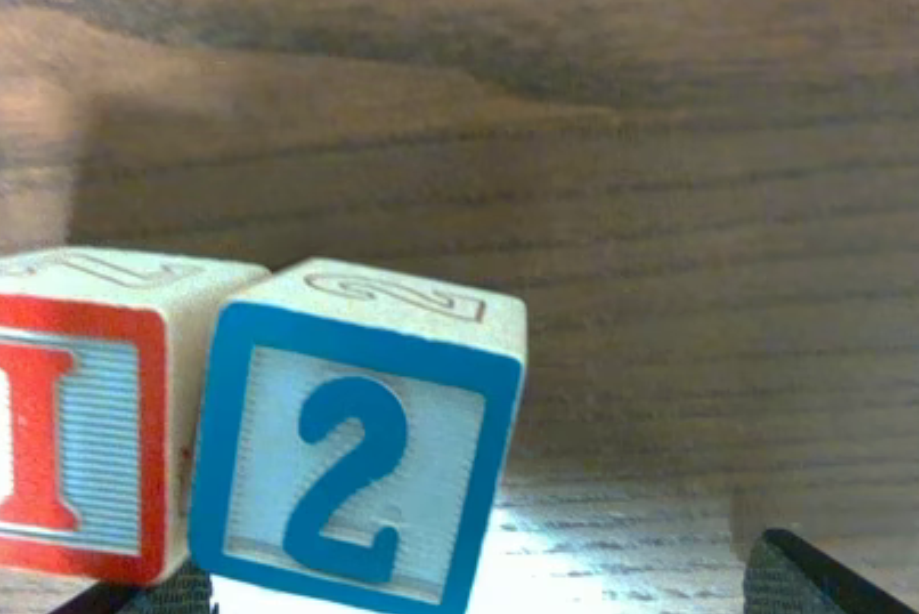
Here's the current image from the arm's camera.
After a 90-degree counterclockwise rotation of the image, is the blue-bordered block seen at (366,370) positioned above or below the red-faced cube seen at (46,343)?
Above
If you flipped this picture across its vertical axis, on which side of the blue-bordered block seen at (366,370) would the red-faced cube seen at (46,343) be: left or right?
Right
